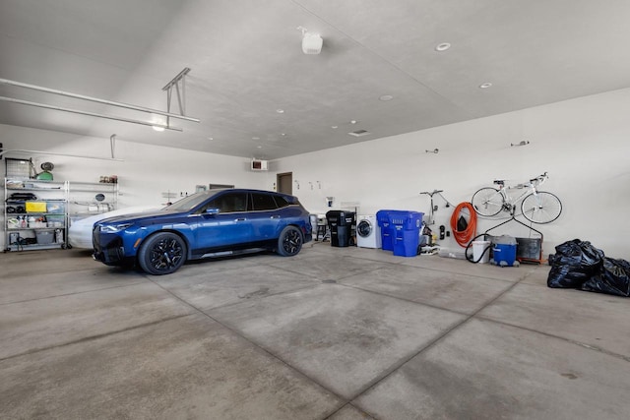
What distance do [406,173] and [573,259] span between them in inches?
159

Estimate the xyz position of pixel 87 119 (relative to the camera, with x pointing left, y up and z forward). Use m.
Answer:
(4.87, 1.94, 5.89)

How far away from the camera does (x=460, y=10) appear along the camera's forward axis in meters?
2.62

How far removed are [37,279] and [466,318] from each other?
17.2 feet

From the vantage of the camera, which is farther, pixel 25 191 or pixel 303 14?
pixel 25 191

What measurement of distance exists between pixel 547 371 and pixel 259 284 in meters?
2.80

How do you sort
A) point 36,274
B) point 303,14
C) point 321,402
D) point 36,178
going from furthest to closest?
point 36,178
point 36,274
point 303,14
point 321,402

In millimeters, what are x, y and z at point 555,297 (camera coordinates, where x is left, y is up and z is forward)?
(-2694, -981, 3086)

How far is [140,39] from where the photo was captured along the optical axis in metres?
3.07

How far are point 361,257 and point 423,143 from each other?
3.31 metres

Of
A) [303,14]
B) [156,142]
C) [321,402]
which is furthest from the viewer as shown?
[156,142]

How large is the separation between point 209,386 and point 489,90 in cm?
537

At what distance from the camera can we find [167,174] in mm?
8625

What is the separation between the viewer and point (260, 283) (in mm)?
3549

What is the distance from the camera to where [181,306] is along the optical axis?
274 centimetres

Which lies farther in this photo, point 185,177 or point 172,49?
point 185,177

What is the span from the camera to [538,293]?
3.23 metres

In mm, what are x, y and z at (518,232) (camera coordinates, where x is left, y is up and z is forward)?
(-3995, -445, 5418)

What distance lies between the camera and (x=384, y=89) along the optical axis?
442cm

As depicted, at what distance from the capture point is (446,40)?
311 cm

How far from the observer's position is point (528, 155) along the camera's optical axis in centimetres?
528

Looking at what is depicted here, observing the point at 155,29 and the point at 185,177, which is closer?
the point at 155,29

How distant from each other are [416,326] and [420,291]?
1037 mm
